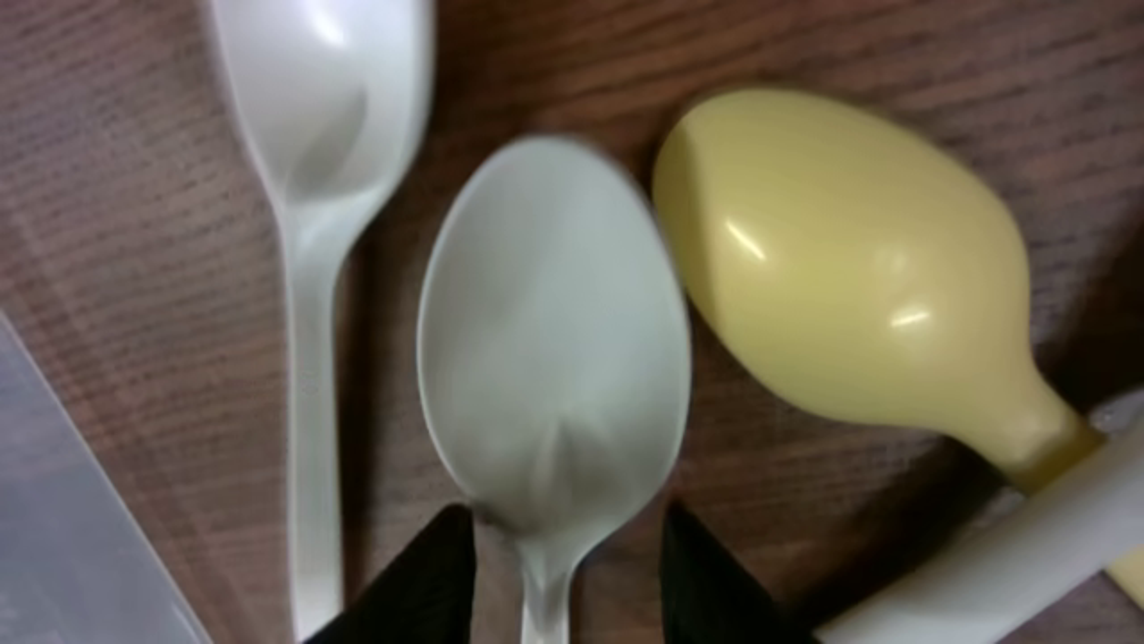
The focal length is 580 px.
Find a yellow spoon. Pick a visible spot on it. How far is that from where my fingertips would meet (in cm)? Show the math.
Where the fingertips would meet: pixel (565, 533), depth ≈ 9.5 cm
Yellow spoon: pixel (848, 249), depth ≈ 6.8 cm
Forward = object depth - fingertip depth = 6.8 - 9.5 = -2.7 cm
Right of the fingertips ≈ 3.3 cm
Down from the fingertips ≈ -4.3 cm
Total distance = sqrt(forward^2 + right^2 + down^2) = sqrt((-2.7)^2 + 3.3^2 + (-4.3)^2) = 6.1 cm
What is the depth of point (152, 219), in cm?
9.0
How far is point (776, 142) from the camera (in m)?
0.069
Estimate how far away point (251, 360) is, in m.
0.096
